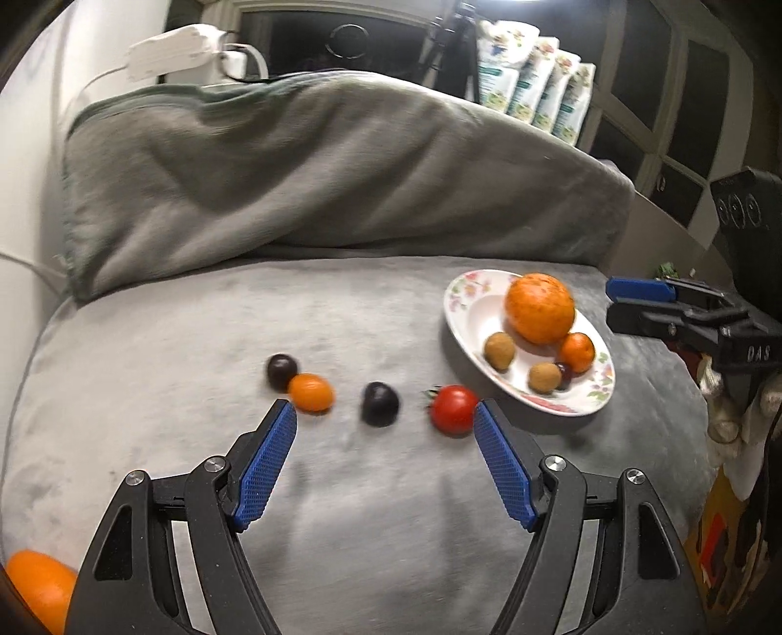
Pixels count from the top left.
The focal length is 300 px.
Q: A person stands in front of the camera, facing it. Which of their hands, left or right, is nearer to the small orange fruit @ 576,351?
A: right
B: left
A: B
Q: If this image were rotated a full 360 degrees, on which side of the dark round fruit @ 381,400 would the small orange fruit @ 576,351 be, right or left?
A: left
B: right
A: B
